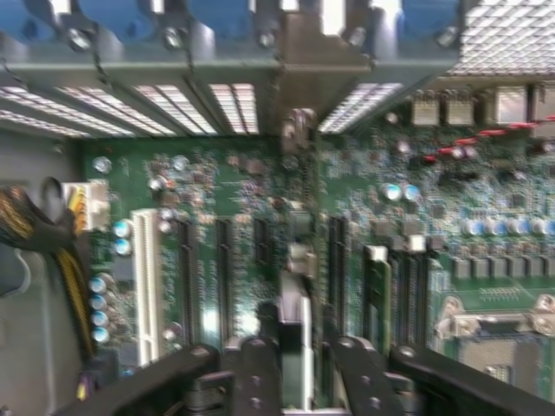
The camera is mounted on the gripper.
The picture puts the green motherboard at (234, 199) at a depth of 18.6 centimeters.
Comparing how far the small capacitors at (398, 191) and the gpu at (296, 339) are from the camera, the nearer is the gpu.
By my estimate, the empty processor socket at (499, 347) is 19.5 centimeters from the camera.
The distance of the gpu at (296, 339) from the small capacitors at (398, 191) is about 10.0 centimeters.
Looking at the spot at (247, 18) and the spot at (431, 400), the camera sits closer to the spot at (247, 18).
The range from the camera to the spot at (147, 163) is 18.3 centimeters.
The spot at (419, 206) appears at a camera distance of 19.0 centimeters.
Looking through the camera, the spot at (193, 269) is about 18.7 centimeters away.
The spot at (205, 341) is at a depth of 19.0 centimeters.
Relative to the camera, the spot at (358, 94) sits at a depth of 10.3 centimeters.
